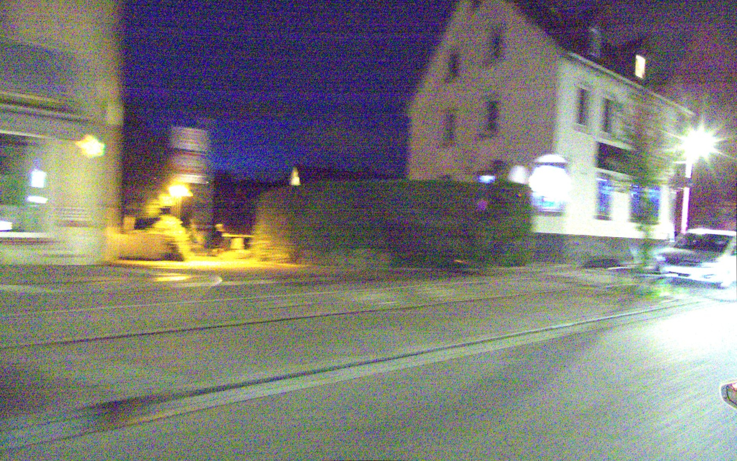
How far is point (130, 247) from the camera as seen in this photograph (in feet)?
59.8

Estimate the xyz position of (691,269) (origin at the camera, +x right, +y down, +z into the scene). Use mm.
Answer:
(9186, 1010, 10841)

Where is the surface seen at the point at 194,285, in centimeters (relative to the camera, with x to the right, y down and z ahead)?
(-339, 97, 727)

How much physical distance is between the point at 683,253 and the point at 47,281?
15.7 metres

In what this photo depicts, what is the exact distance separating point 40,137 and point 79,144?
744mm

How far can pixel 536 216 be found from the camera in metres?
14.6

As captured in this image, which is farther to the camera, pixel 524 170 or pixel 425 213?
pixel 524 170

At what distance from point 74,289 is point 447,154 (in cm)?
1579

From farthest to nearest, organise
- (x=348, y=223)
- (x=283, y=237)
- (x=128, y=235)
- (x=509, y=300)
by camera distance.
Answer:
(x=128, y=235) > (x=283, y=237) > (x=348, y=223) > (x=509, y=300)

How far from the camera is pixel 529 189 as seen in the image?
47.8 ft

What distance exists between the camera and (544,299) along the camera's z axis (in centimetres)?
766

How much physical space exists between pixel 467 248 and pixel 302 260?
626 cm

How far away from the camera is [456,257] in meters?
11.8

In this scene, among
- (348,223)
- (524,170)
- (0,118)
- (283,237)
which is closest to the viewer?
(0,118)

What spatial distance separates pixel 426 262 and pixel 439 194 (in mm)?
2045

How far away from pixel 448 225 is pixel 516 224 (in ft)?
8.76

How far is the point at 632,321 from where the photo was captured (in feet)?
20.7

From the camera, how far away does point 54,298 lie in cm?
583

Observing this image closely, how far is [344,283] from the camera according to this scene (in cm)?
825

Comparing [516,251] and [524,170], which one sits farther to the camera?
[524,170]

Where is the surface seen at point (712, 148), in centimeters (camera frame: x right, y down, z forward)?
(2665, -636, 2956)

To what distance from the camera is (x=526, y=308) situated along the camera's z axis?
680cm

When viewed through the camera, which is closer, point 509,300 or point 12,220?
point 509,300
